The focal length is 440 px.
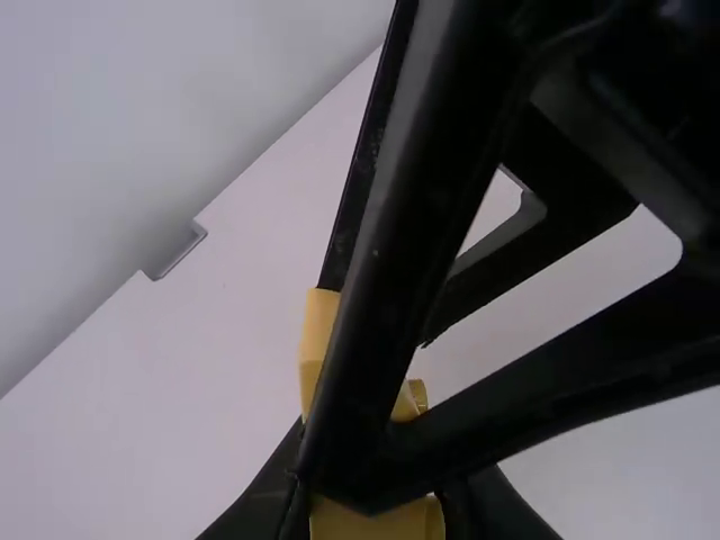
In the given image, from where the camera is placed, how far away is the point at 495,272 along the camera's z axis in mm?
98

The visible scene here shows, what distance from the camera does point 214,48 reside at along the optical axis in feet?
1.29

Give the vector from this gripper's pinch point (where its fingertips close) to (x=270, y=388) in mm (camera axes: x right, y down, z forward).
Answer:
(-71, 47, 219)

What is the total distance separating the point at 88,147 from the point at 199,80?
11.3 cm

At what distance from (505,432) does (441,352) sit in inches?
9.53

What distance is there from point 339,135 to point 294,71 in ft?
0.31

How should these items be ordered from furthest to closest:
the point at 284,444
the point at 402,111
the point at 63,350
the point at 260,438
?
the point at 63,350
the point at 260,438
the point at 284,444
the point at 402,111

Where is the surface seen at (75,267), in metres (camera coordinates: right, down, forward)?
(-0.265, -0.006, 0.393)

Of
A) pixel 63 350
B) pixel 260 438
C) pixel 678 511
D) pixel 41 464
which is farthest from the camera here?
pixel 63 350

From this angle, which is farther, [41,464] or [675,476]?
[41,464]

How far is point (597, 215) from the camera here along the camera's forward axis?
3.79 inches

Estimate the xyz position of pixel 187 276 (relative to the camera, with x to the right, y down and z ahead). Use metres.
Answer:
(-0.163, 0.002, 0.391)

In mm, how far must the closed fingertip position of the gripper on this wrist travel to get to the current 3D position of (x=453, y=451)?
37

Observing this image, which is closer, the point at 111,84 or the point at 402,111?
the point at 402,111

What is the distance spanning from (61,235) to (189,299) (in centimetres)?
12.3

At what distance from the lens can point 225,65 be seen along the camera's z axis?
0.41 metres

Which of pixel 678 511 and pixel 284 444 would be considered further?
pixel 678 511

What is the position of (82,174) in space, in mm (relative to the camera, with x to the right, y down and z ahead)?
(-239, -83, 362)

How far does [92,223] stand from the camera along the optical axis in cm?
38.6

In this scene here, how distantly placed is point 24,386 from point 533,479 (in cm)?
40.9

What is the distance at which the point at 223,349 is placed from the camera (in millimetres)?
341

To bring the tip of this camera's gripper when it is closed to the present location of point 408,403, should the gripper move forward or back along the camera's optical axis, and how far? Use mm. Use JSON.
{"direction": "back", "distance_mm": 27}

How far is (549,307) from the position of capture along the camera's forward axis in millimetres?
294

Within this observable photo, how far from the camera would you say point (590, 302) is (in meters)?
0.29

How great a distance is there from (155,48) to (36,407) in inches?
12.22

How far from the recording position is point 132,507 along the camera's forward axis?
0.29 m

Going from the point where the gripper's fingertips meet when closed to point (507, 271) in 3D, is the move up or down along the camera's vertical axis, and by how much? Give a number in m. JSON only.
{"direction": "up", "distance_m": 0.035}
